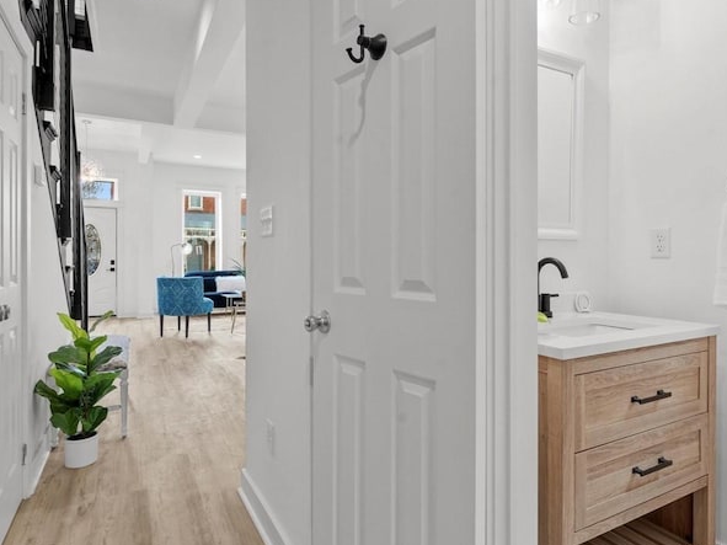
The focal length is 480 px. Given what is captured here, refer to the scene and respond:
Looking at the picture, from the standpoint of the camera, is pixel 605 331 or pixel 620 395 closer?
pixel 620 395

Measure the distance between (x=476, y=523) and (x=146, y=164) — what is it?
912 cm

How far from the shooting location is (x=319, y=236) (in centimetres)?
143

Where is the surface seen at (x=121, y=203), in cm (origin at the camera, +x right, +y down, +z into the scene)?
(-431, -123, 857)

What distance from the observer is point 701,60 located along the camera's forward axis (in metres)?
1.78

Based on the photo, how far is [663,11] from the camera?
74.9 inches

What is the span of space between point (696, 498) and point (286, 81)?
202cm

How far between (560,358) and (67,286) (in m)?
3.13

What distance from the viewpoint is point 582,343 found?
125cm

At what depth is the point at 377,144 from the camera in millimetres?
1148

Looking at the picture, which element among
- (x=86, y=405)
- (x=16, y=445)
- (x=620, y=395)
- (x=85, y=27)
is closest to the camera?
(x=620, y=395)

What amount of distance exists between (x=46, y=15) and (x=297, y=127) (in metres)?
1.97

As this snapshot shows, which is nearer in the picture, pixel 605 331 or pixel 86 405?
pixel 605 331

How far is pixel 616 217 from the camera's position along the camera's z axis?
6.80ft

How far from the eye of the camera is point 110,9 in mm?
3982

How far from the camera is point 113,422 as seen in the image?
3.18 meters

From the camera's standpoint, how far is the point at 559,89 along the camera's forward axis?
6.34ft

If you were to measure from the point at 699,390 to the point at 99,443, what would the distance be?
3.02 metres

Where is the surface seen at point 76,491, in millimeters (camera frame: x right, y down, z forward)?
(-1342, 1026, 2245)

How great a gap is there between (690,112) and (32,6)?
2.90 meters

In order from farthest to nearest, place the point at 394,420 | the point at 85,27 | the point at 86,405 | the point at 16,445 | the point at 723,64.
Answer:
the point at 85,27 → the point at 86,405 → the point at 16,445 → the point at 723,64 → the point at 394,420

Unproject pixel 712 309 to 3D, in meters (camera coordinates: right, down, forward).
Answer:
(1.31, 0.14, 1.77)

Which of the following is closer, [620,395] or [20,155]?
[620,395]
